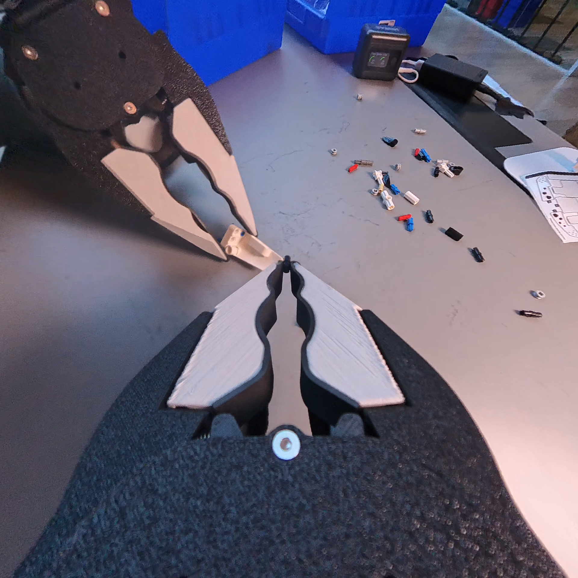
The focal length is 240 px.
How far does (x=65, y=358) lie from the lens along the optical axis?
16.7 cm

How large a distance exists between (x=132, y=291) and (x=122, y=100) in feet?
0.418

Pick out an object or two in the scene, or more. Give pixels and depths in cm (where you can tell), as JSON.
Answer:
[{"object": "grey table", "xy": [297, 125], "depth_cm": 33.9}, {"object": "tiny black pin", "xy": [286, 261]}, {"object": "printed sheet", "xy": [556, 200], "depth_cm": 29.3}]

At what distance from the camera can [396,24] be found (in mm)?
480

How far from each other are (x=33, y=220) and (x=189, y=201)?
13.5cm

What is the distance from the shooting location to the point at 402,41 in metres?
0.389

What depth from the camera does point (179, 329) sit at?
18.4 centimetres

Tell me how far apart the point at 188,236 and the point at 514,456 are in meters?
0.275

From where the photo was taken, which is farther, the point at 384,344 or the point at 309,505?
the point at 384,344

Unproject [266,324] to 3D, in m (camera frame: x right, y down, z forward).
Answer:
(-0.009, 0.015, 0.102)

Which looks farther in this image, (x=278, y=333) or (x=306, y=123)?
(x=306, y=123)

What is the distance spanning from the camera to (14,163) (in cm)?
25.1

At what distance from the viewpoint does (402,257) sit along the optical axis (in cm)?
23.9

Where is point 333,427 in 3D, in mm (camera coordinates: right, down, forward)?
(13, 42, 74)

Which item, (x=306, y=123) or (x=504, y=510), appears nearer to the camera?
(x=504, y=510)

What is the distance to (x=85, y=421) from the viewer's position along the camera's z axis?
0.150m

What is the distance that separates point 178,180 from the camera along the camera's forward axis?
26.3cm

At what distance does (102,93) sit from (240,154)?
17.1 cm
